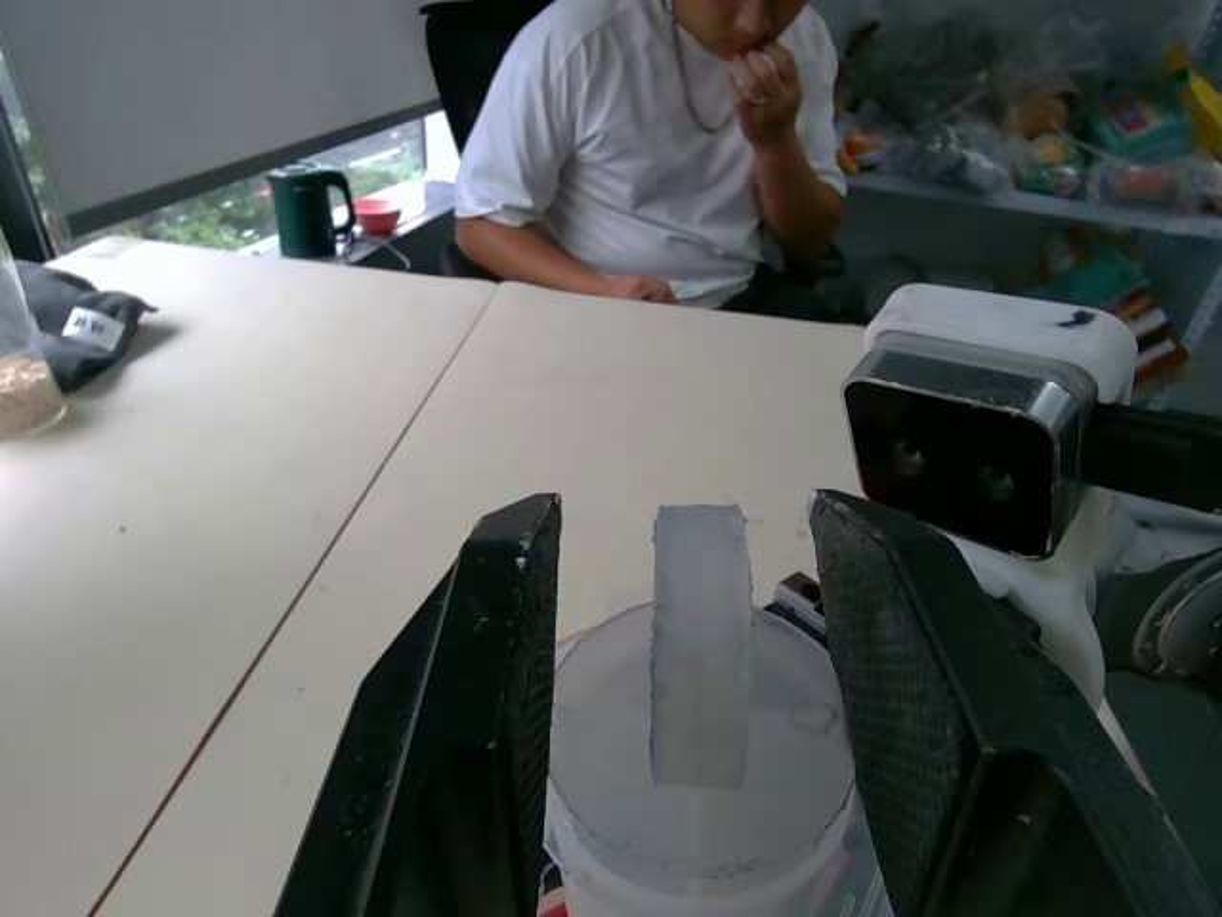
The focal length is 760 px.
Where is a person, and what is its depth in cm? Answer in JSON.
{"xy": [652, 144], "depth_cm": 95.4}
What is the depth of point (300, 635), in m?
0.336
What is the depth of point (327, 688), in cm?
31.3
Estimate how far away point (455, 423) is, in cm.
49.5
